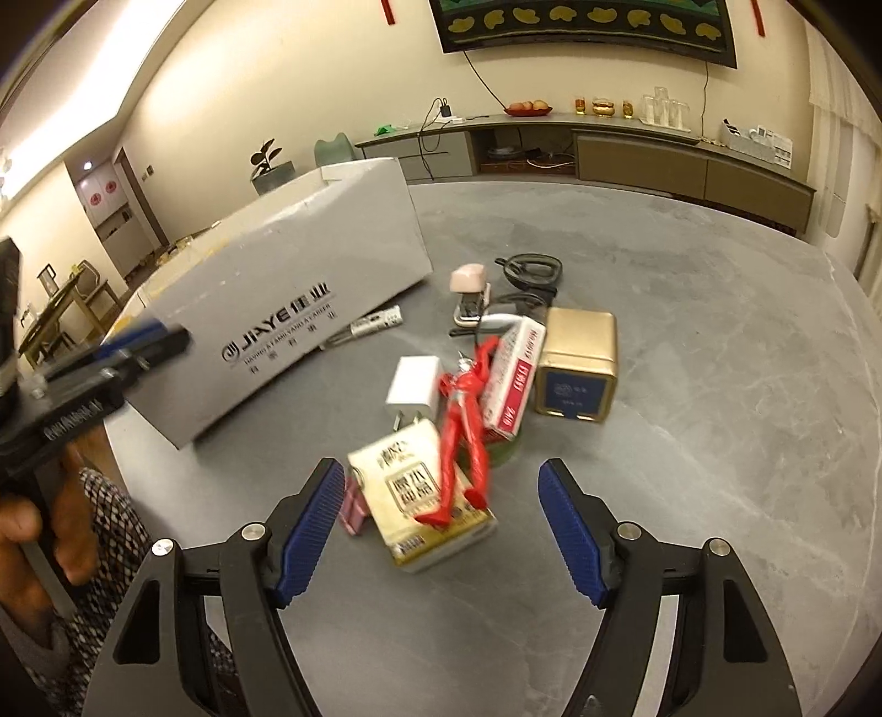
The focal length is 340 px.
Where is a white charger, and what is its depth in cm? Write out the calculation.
Pixel: (412, 396)
Endpoints: (391, 385), (439, 392)
Size in the image = √((439 - 391)² + (392 - 385)²) = 49 px
Physical size ≈ 3.3 cm
Distance from the camera = focal length × physical size / size in the image = 340 × 3.3 / 49 = 22.9 cm
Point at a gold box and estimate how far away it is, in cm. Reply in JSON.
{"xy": [577, 374], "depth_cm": 17.5}
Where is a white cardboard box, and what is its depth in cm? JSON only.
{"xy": [326, 247], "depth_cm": 24.6}
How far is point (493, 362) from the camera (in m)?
0.20
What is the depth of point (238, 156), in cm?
214.2
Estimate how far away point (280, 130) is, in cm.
185.3
